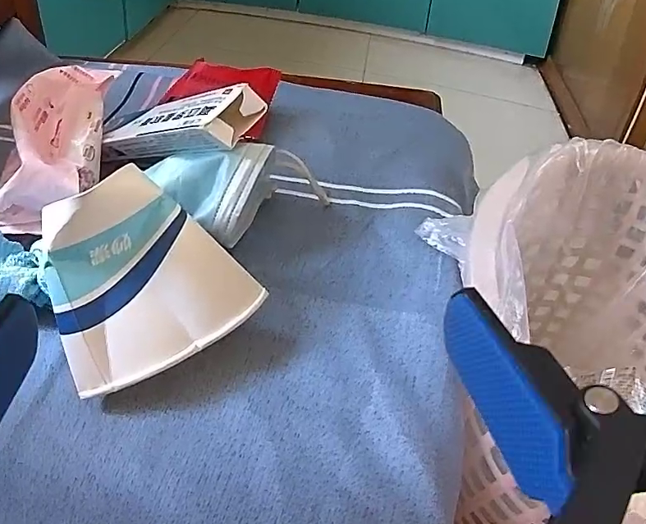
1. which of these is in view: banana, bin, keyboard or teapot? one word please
bin
2. I want the one farther from the camera, pixel (x=353, y=411) or pixel (x=349, y=42).
pixel (x=349, y=42)
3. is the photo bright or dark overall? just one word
bright
4. Checking: how far is pixel (x=528, y=206) from my camera right now, in cm?
25.7
5. Need depth of pixel (x=524, y=518) from the camera. Answer in cm.
21.4
6. Work out whether the crushed paper cup at (x=145, y=288) or the blue face mask at (x=227, y=189) is the more distant one.
blue face mask
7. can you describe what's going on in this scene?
a blue fabric surface has a pile of litter on it, including a flattened paper cup, a face mask, a crumpled pink item and a small open box. a plastic basket-style bin with a clear liner stands on the right, and blue and black gripper jaws show at the edges. behind it all there's a tiled floor and teal cabinets.
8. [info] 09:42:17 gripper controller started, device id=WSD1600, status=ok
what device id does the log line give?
the device id in the log is WSD1600.
